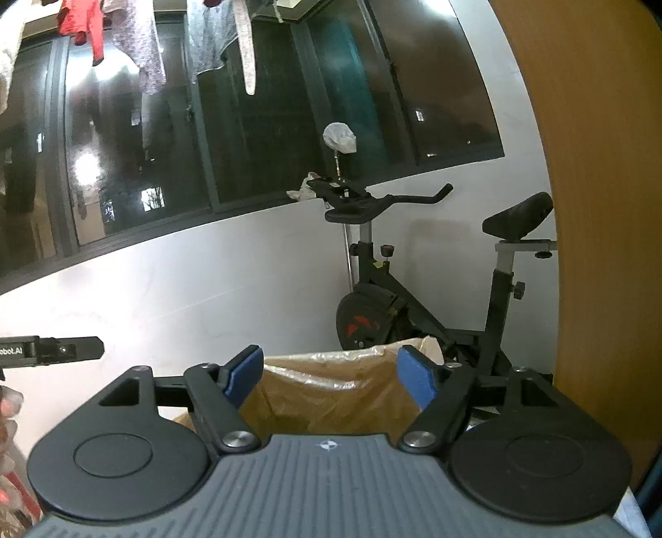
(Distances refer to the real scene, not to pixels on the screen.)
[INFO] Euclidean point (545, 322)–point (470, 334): 0.32 m
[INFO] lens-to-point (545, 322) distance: 0.94 m
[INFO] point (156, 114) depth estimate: 1.21 m
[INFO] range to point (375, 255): 1.34 m
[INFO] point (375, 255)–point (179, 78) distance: 1.37 m
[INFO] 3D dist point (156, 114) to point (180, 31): 0.59 m
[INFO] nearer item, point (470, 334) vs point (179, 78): point (470, 334)
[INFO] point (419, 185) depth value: 1.26 m
